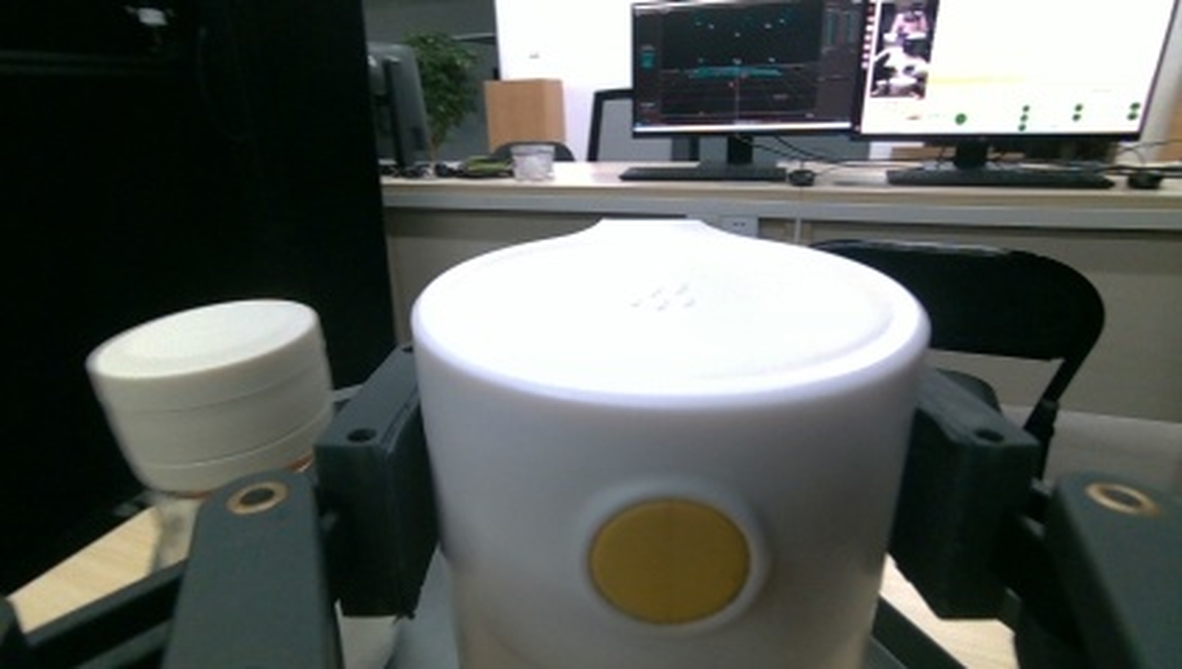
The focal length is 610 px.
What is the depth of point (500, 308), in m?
0.076
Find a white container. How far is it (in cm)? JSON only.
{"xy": [670, 363], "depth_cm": 6.2}
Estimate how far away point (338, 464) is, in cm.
7.4
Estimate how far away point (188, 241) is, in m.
1.422
